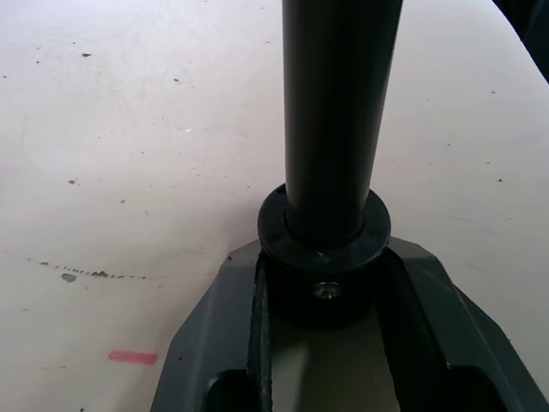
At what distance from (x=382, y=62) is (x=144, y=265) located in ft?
0.265

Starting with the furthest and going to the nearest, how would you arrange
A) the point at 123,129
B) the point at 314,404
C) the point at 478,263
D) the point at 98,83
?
the point at 98,83 → the point at 123,129 → the point at 478,263 → the point at 314,404

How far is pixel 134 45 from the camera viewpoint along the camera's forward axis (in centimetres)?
20.2

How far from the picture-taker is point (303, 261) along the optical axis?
0.075 metres

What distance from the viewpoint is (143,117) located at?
0.513 feet

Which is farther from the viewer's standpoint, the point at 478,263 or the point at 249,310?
the point at 478,263

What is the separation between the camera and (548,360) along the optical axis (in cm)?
8.7

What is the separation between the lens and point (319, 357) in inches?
3.46

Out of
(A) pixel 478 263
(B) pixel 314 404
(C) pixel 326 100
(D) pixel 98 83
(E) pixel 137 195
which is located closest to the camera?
(C) pixel 326 100

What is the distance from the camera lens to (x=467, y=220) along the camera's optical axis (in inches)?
4.53

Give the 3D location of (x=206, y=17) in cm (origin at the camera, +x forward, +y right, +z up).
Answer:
(22.4, -3.9, 10.9)

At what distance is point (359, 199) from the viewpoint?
0.238 feet

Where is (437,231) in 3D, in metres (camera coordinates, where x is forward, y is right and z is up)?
(0.113, 0.048, -0.008)

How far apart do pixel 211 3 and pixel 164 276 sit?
19.7cm

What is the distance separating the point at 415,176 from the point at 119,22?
190 millimetres

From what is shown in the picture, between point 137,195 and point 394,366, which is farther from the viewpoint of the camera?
point 137,195

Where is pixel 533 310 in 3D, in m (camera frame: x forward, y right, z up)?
(0.095, 0.065, -0.026)

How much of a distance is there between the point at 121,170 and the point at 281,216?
0.076 meters

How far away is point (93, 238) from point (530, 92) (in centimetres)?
17.9

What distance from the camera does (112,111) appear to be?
161mm

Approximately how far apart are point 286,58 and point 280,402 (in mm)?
68

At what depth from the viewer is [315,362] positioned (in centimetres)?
8.7
